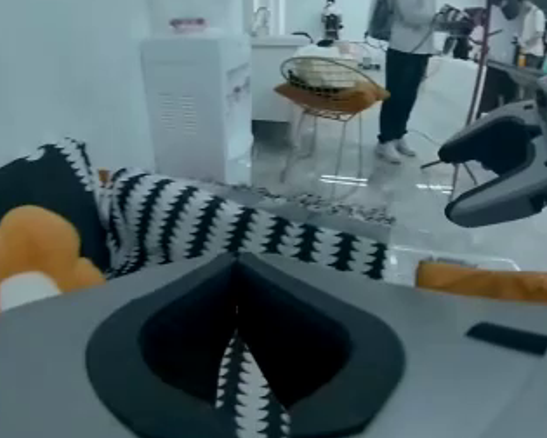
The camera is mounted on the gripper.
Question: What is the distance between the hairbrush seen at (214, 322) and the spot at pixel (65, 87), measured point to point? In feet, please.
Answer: I'd need a view that shows the hairbrush, and this one doesn't.

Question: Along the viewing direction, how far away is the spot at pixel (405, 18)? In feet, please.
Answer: I'd say 4.3 ft.

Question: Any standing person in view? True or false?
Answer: True.

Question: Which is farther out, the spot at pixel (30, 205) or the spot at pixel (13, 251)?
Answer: The spot at pixel (30, 205) is more distant.

